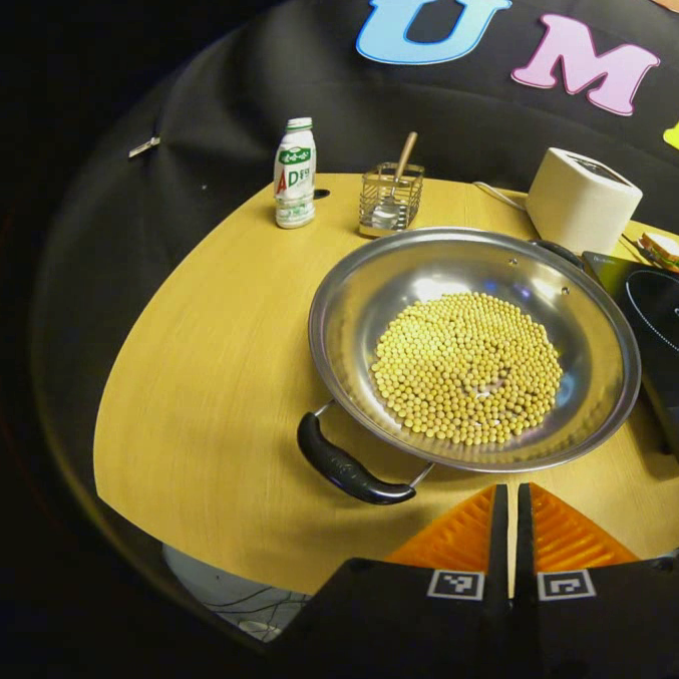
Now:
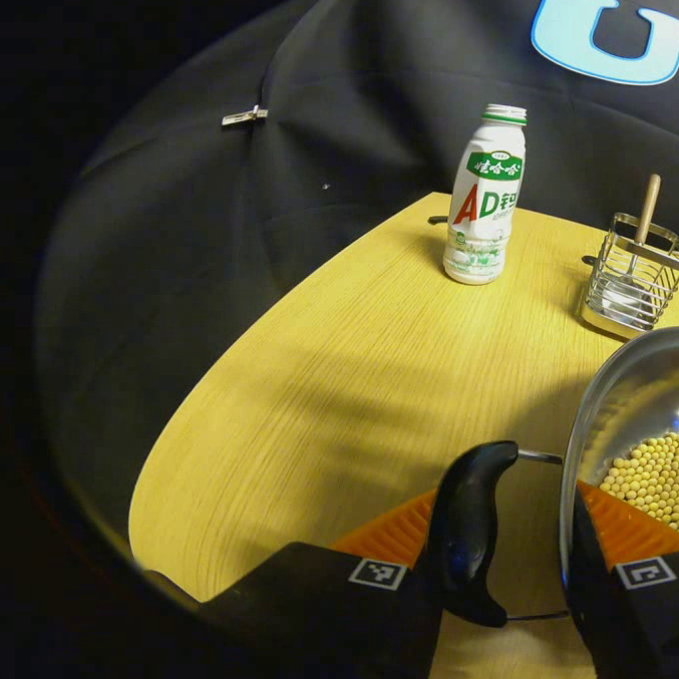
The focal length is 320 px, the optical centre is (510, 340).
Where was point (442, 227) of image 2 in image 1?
[274, 197]
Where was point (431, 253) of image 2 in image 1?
[270, 215]
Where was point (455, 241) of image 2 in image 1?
[279, 204]
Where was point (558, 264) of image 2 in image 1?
[356, 206]
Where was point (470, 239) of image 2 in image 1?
[286, 200]
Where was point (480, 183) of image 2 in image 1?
[285, 167]
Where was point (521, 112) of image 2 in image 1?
[306, 121]
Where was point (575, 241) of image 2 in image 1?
hidden
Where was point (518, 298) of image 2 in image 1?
[320, 230]
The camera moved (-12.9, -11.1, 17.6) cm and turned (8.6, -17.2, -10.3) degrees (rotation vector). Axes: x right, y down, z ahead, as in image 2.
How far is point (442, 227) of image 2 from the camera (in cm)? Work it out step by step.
In image 1: (274, 197)
Lens distortion: too large to triangulate
Estimated depth ≈ 40.5 cm
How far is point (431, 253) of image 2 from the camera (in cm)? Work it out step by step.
In image 1: (270, 215)
Lens distortion: too large to triangulate
Estimated depth ≈ 34.3 cm
